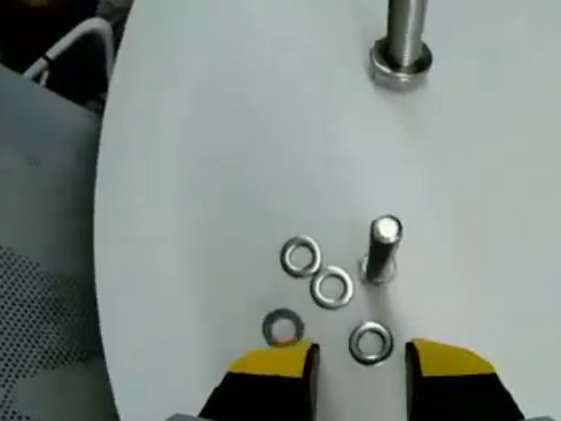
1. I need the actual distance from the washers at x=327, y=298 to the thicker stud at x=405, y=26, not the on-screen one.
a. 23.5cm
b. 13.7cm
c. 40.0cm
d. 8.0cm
b.
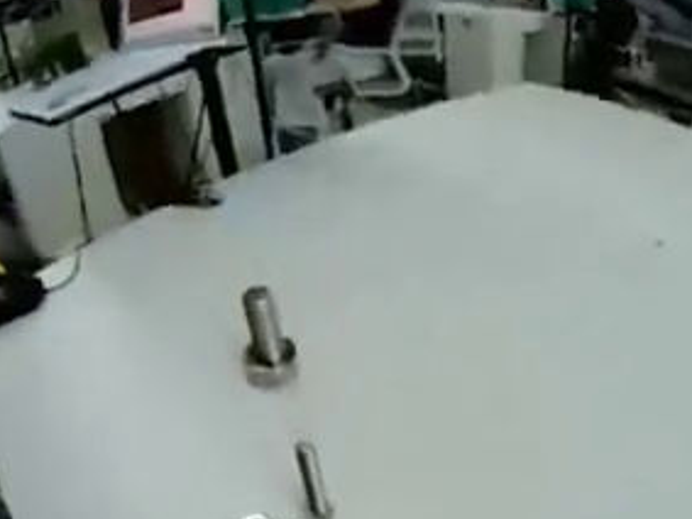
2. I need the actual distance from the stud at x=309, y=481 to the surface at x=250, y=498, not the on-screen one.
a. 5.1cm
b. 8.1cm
a.
